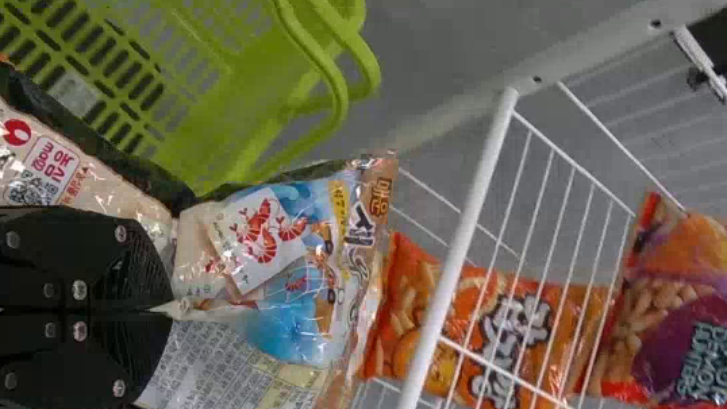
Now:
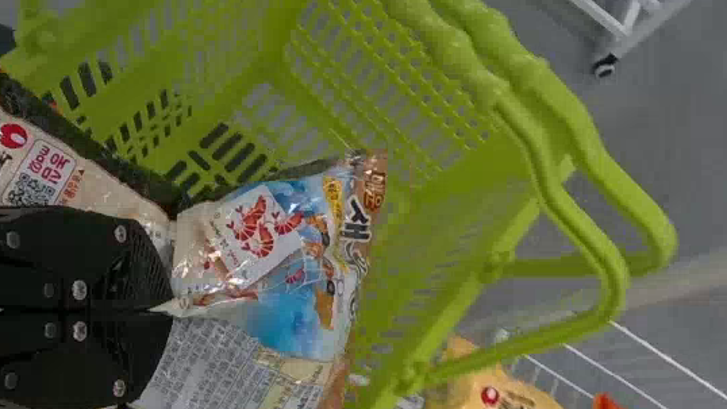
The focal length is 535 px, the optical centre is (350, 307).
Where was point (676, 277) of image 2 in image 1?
[430, 122]
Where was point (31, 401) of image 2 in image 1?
on the gripper
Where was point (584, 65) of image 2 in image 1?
out of view
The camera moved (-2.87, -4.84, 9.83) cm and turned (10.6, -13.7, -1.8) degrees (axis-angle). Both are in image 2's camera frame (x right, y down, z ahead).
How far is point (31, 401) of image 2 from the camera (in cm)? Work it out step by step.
In image 1: it moves with the camera, so can't triangulate
Depth by eye ≈ 11.3 cm
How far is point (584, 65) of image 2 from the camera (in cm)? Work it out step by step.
In image 1: out of view, so can't triangulate
Depth by eye ≈ 153.2 cm
